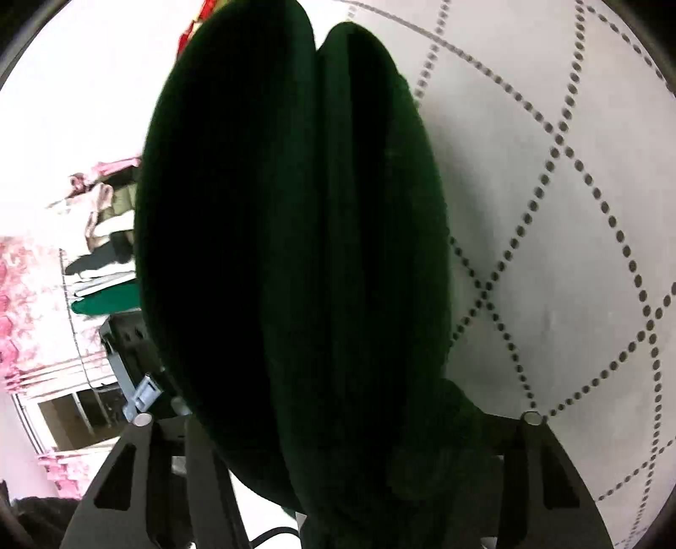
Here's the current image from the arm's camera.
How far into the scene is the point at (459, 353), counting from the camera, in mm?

149 mm or so.

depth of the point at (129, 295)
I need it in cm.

Looks like 127.8 cm.

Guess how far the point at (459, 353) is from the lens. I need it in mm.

About 149 mm.

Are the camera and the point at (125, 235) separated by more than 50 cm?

yes

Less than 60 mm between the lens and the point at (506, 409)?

no

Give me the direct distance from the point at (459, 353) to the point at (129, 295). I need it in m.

Roughly 1.790 m in a straight line.

